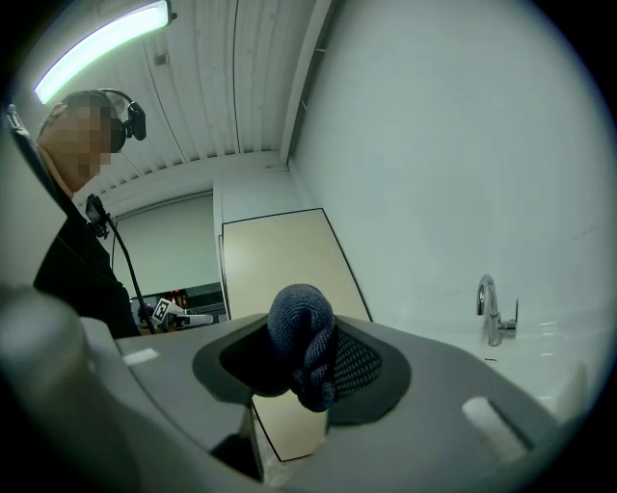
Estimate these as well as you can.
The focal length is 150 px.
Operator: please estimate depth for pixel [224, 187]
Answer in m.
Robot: 1.65m
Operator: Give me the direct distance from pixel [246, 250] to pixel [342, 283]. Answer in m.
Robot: 0.76m
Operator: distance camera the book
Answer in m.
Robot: not in this picture
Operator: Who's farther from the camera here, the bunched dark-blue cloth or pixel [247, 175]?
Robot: pixel [247, 175]
